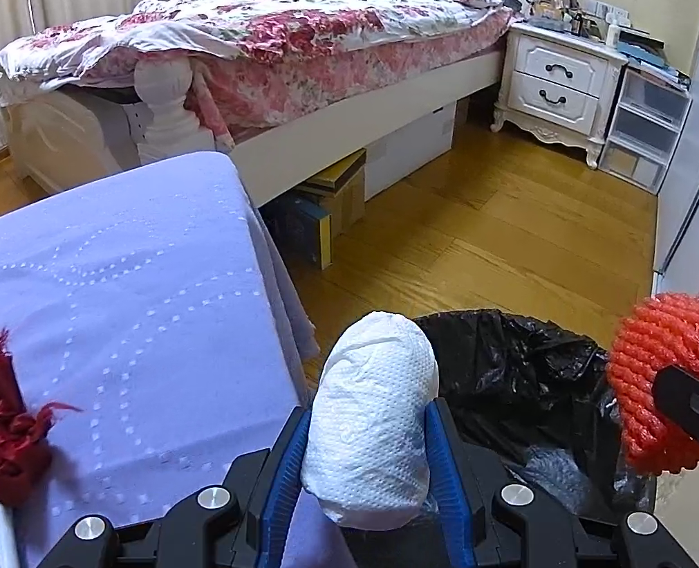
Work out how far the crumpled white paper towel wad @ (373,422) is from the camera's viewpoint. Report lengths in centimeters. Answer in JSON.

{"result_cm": 11}

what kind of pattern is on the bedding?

the bedding has a floral pattern in pinks and reds on a pale background.

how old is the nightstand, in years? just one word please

unknown

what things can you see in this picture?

there's a bed, a white nightstand, clear drawers, boxes under the bed, a cloth-covered surface, a bin with a black liner, a white wad in the gripper, and some red items at the sides.

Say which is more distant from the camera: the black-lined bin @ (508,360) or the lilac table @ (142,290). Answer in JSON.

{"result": "black-lined bin"}

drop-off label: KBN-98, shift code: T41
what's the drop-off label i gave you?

the drop-off label is KBN-98.

